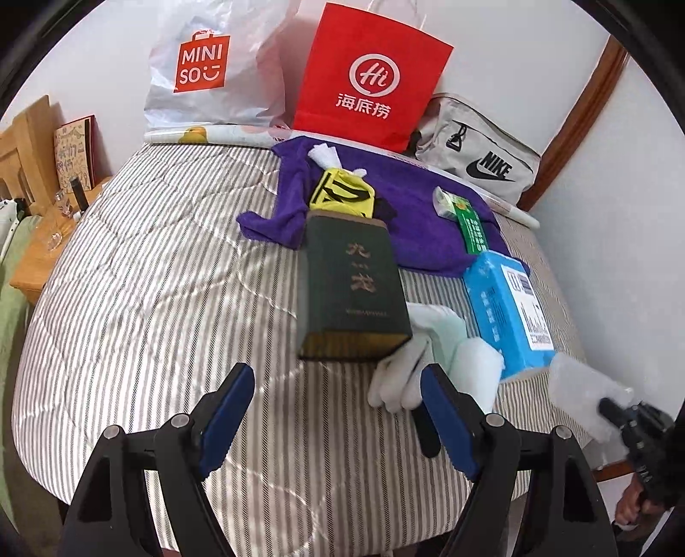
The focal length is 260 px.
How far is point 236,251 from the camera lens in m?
0.256

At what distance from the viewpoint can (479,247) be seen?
14.38 inches

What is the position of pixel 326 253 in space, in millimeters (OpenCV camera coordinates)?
(-9, -34, 201)

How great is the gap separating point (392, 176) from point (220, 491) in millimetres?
470

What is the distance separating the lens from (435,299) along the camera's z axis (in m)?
0.299

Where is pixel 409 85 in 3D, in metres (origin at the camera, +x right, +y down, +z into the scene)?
(0.124, -0.370, 0.337)

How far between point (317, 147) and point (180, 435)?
376 millimetres

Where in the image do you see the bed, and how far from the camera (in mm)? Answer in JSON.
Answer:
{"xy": [150, 300], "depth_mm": 199}

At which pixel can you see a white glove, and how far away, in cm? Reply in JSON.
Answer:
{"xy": [400, 373], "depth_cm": 20.1}

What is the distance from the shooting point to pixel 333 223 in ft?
0.730

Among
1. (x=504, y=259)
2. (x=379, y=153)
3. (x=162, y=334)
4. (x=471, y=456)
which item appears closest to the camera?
(x=471, y=456)

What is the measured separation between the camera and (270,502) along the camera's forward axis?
14.7 centimetres

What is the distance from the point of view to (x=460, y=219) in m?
0.379

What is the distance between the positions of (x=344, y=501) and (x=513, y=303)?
265 millimetres

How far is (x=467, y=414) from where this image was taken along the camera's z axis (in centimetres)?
7.4

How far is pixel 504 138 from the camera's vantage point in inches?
16.47

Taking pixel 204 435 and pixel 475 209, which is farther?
pixel 475 209

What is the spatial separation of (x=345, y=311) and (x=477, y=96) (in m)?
0.647

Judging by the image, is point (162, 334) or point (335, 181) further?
point (335, 181)
